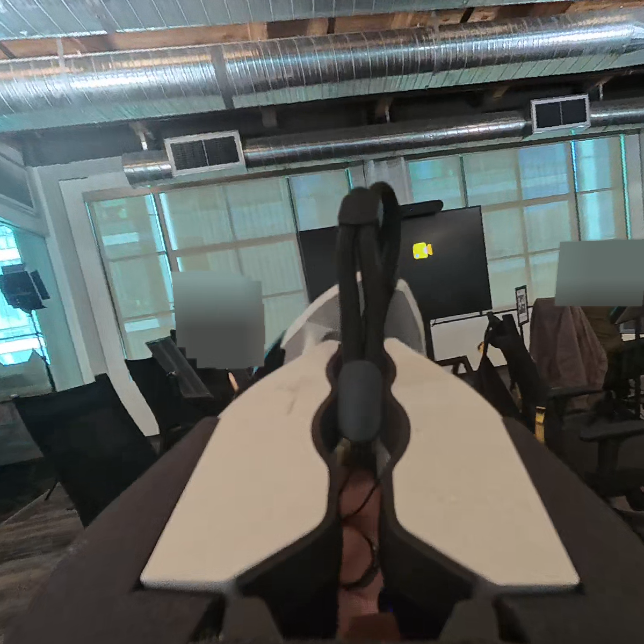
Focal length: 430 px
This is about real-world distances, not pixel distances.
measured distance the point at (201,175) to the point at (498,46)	2.82 m
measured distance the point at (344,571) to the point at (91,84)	3.71 m
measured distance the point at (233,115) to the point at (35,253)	2.47 m
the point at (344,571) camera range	0.16 m
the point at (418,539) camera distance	0.06 m
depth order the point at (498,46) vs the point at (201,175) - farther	The point at (201,175)
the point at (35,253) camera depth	4.90 m
